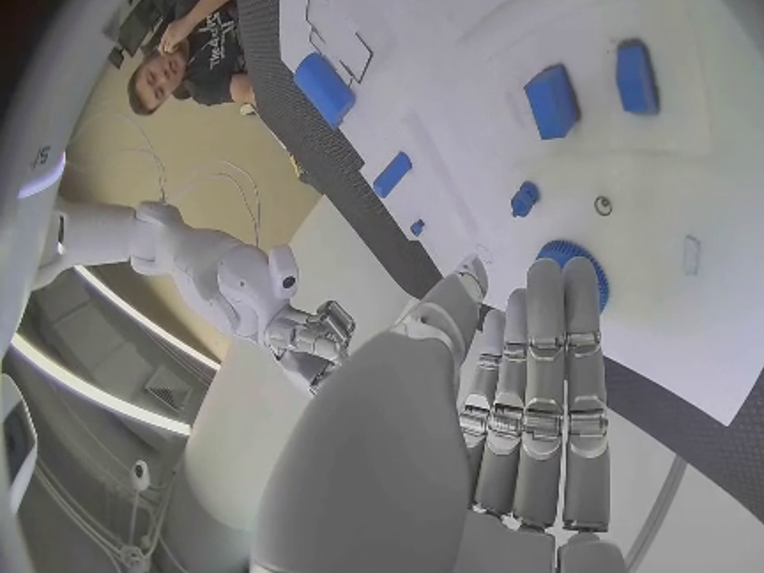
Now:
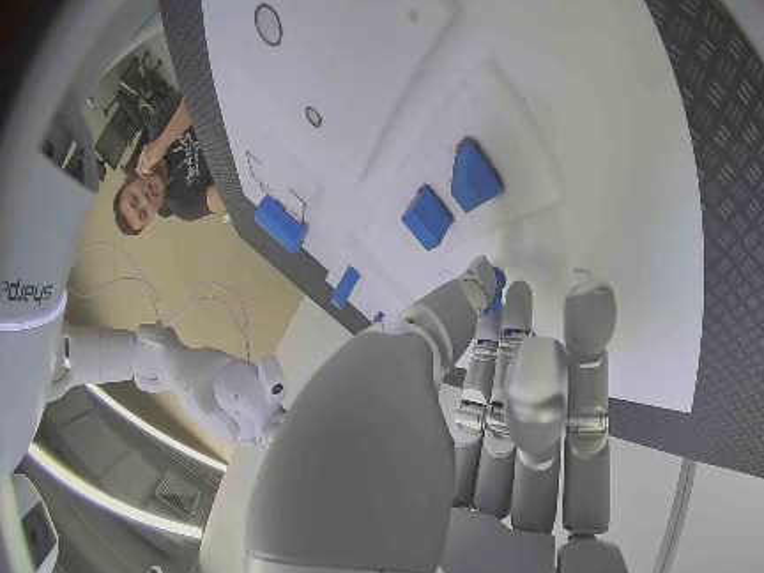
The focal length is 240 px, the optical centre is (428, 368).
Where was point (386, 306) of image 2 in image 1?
[431, 216]
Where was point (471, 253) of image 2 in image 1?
[577, 173]
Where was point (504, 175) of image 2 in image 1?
[663, 98]
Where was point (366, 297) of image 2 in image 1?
[411, 199]
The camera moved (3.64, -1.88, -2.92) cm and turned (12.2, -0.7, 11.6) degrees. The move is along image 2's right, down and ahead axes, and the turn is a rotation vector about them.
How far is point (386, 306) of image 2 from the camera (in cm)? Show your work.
Match in image 1: (431, 216)
Lens distortion: too large to triangulate
Depth by eye ~ 28.8 cm
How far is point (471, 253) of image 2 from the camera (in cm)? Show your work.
Match in image 1: (577, 173)
Lens distortion: too large to triangulate
Depth by eye ~ 14.5 cm
